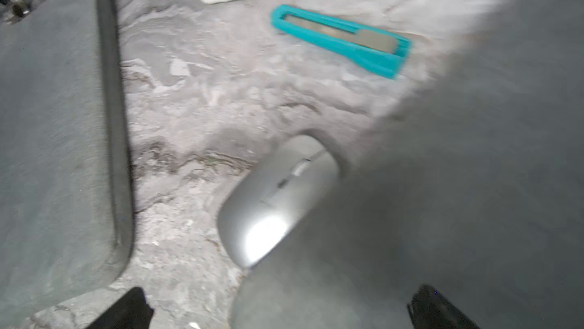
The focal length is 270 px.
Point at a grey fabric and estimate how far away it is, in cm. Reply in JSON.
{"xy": [19, 207], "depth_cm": 29.0}
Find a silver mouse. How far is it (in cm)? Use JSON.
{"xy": [294, 176], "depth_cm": 20.1}
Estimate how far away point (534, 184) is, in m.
0.15
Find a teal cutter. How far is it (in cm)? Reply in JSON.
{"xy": [377, 48], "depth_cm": 21.8}
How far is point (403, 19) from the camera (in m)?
0.23
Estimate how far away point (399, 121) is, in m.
0.21
